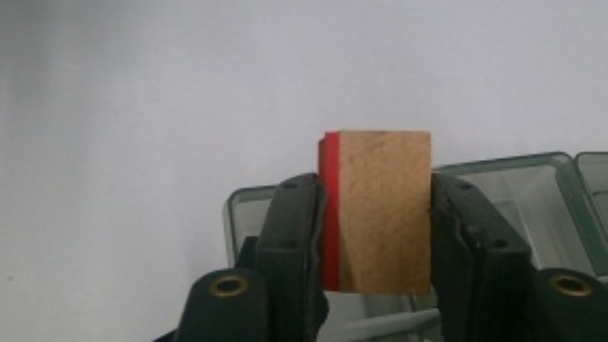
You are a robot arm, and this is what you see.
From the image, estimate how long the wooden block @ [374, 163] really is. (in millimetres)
Roughly 29 mm at its longest.
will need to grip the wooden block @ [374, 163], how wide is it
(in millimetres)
Looks like 19 mm.
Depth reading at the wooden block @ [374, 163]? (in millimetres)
Roughly 84 mm from the viewpoint.
